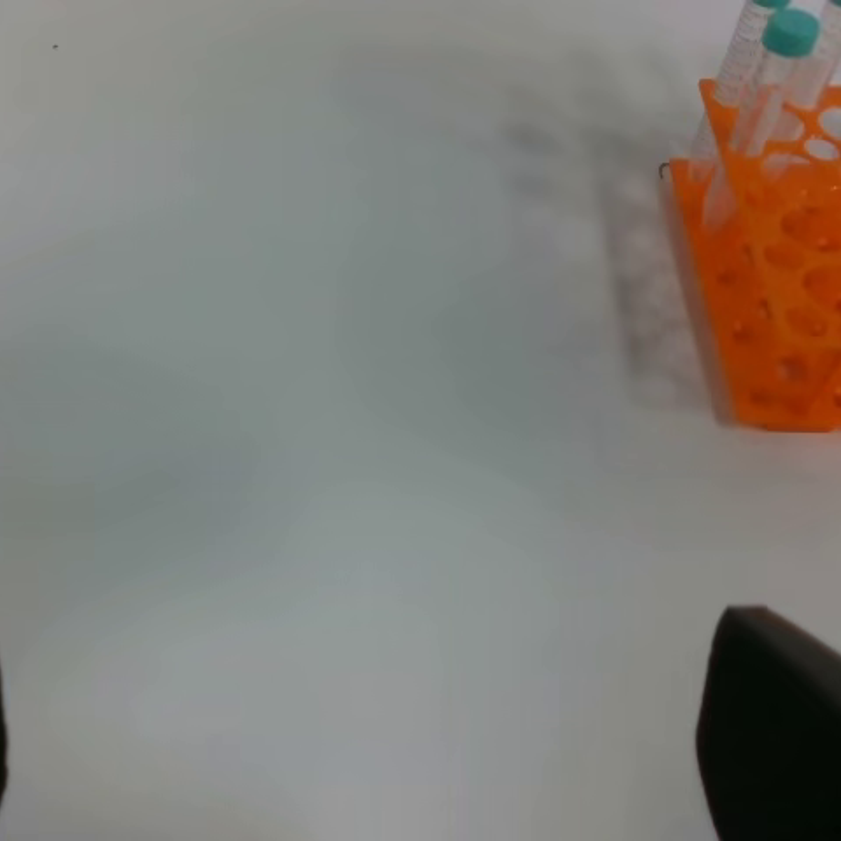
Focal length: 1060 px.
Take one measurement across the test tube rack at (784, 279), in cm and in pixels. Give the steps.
Real span ≈ 14.4 cm
Opposite edges: (774, 134), (774, 430)
Span in the image = 430 - 134 = 296 px
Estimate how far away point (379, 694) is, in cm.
39.9
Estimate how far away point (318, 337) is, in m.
0.51
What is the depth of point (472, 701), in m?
0.40
